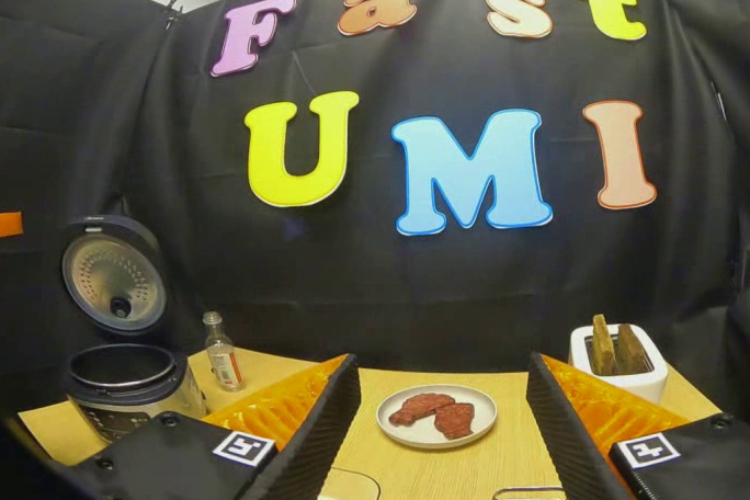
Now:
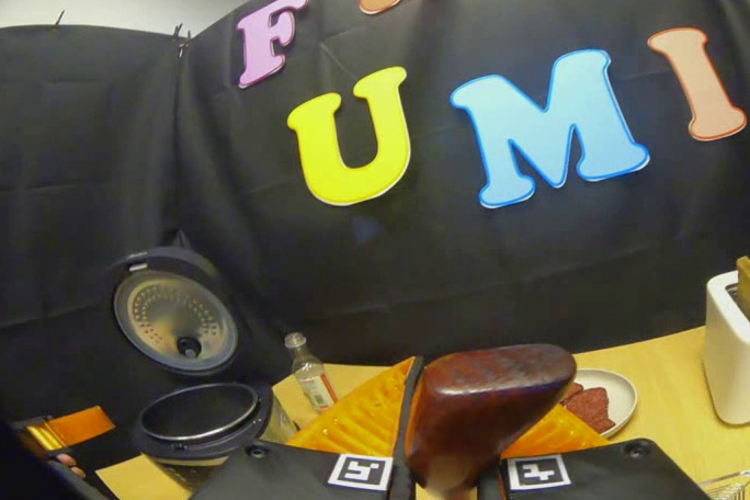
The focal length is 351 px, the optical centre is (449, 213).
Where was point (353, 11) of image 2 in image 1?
[331, 28]
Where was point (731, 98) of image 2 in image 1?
[648, 173]
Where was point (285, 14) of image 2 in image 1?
[270, 15]
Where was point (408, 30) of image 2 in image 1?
[372, 58]
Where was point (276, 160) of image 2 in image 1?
[227, 152]
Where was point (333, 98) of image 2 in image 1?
[290, 107]
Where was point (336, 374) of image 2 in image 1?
[243, 356]
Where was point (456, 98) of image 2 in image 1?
[396, 131]
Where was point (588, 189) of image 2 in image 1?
[493, 233]
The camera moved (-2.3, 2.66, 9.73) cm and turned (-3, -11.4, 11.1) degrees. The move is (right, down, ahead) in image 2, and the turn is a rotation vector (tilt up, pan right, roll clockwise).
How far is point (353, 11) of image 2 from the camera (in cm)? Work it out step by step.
Same point in image 1: (331, 28)
Lens distortion: too large to triangulate
Depth ~ 76.2 cm
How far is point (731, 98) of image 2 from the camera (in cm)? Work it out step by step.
Same point in image 1: (648, 173)
Lens distortion: too large to triangulate
Depth ~ 57.3 cm
